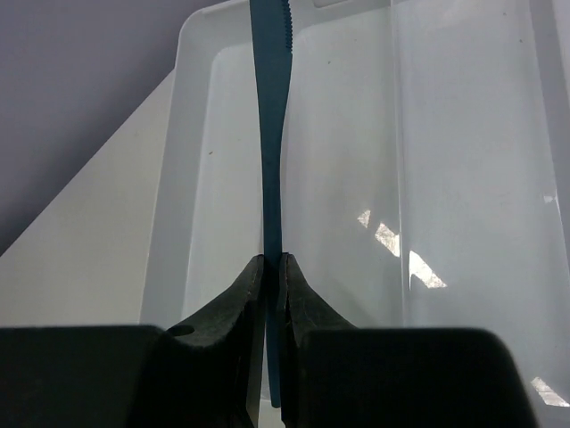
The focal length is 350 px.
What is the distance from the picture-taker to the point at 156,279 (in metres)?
0.237

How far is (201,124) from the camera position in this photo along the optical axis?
0.282 m

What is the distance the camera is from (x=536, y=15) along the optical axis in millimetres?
205

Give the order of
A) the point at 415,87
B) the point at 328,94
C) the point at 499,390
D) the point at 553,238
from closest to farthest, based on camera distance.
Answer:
1. the point at 499,390
2. the point at 553,238
3. the point at 415,87
4. the point at 328,94

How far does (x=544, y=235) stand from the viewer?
178 millimetres

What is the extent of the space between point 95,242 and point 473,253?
11.64 inches

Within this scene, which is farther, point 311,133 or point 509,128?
point 311,133

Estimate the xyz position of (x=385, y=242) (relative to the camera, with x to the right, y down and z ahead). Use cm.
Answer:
(5.9, 1.7, 20.7)

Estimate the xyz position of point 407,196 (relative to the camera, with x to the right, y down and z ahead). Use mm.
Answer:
(73, -10, 210)

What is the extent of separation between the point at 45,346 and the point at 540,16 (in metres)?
0.274

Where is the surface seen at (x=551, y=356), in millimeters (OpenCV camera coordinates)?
(128, 68, 166)

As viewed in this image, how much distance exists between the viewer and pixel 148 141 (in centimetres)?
31.5

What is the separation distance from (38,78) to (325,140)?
243 mm

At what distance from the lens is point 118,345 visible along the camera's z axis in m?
0.032

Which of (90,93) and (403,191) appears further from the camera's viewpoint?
(90,93)

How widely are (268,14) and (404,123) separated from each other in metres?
0.131

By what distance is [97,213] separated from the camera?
1.047ft

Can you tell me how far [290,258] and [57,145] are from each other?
1.016 feet

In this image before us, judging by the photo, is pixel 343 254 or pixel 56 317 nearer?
pixel 343 254

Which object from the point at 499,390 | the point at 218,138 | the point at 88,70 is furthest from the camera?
the point at 88,70

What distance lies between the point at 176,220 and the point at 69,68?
0.169 meters

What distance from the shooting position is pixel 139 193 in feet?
0.994

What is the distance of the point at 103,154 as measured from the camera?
0.336m
